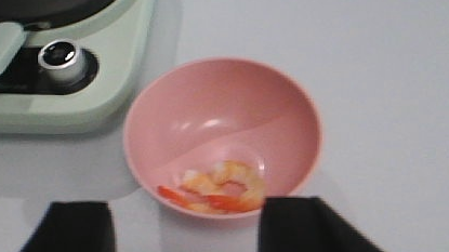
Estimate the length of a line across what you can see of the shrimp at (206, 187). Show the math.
True size ≈ 7.5 cm
Edge pixels: (158, 187), (265, 187)
Size in pixels = 265 - 158 = 107 px
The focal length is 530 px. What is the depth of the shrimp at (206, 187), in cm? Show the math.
Depth = focal length * true size / size in pixels = 530 * 7.5 / 107 = 37.1 cm
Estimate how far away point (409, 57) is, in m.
0.449
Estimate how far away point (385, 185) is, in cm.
37.7
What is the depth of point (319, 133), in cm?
34.4
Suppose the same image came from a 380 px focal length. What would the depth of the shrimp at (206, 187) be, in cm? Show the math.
Depth = focal length * true size / size in pixels = 380 * 7.5 / 107 = 26.6 cm
